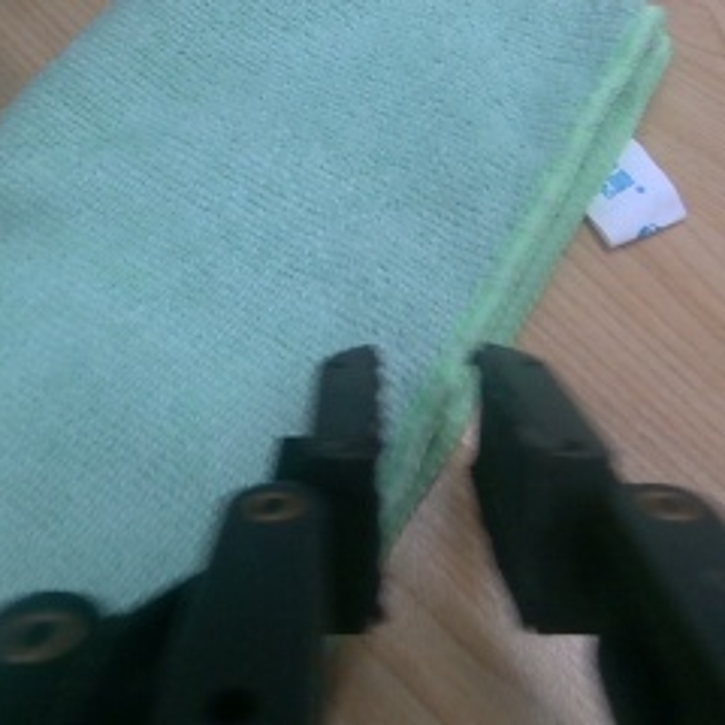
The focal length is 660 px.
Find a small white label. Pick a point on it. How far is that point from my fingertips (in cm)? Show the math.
Where the fingertips would meet: pixel (422, 400), depth ~ 11.2 cm
Small white label: pixel (635, 191), depth ~ 14.9 cm
Ahead = object depth - fingertip depth = 14.9 - 11.2 = 3.7 cm
Right of the fingertips ~ 5.1 cm
Down from the fingertips ~ -4.5 cm
Total distance = sqrt(ahead**2 + right**2 + down**2) = sqrt(3.7**2 + 5.1**2 + (-4.5)**2) = 7.7 cm
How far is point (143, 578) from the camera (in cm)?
9.5
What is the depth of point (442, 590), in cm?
11.7
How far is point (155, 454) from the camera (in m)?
0.101
